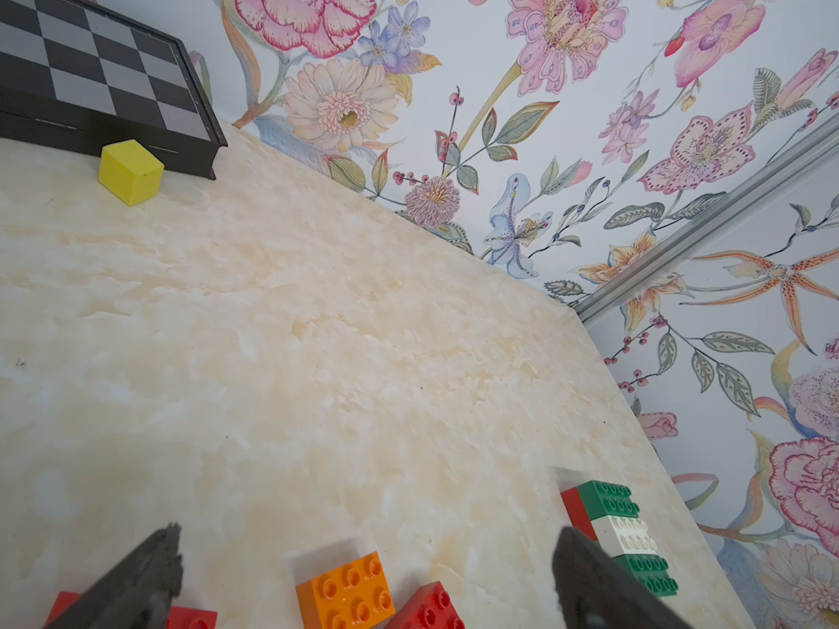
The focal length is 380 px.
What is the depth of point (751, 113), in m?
0.56
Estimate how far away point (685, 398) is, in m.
0.67
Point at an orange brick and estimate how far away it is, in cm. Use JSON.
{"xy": [345, 600], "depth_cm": 20.9}
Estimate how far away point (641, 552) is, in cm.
35.5
